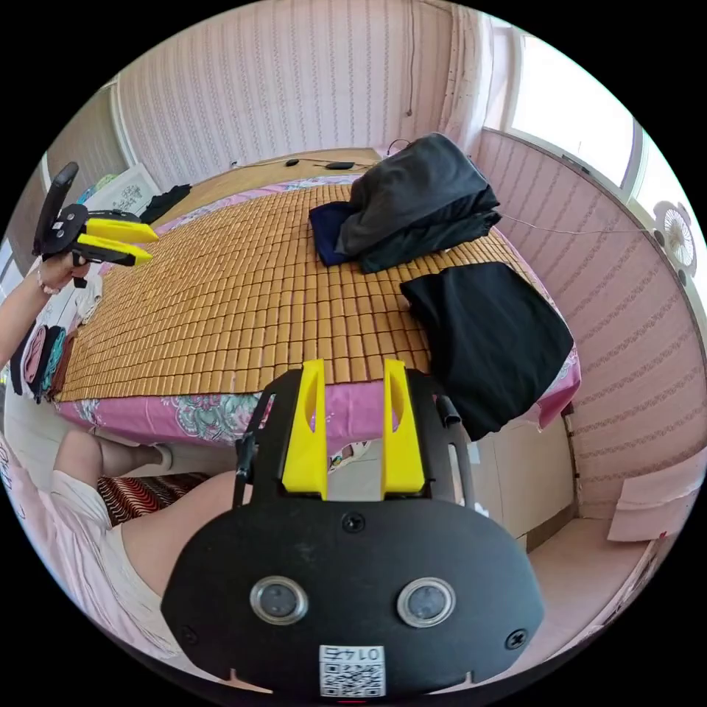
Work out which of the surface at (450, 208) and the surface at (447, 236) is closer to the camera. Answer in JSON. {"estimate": "surface at (450, 208)"}
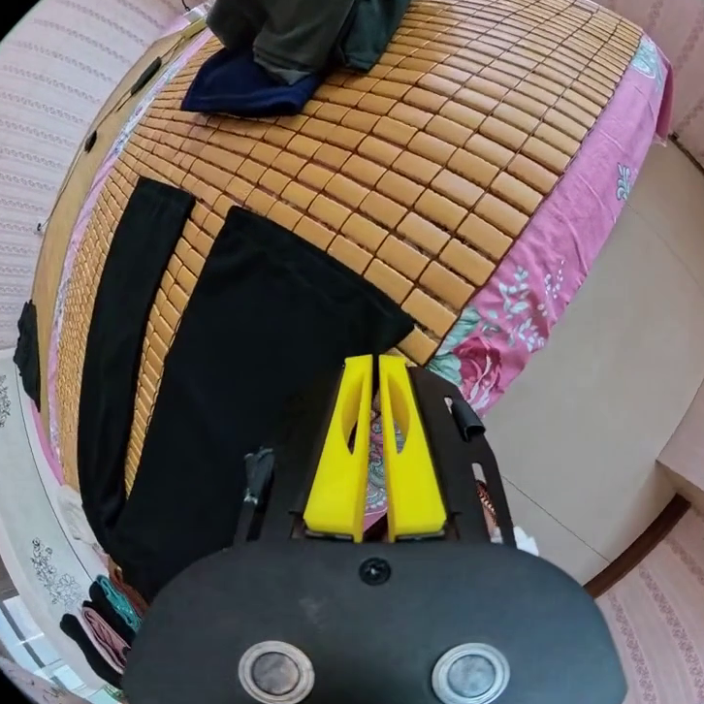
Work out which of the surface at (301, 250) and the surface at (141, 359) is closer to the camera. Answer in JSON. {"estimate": "surface at (301, 250)"}
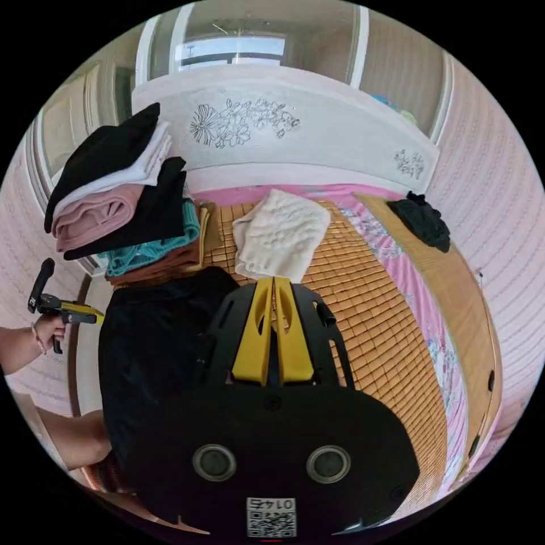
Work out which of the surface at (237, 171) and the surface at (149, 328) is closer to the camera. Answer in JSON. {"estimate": "surface at (149, 328)"}
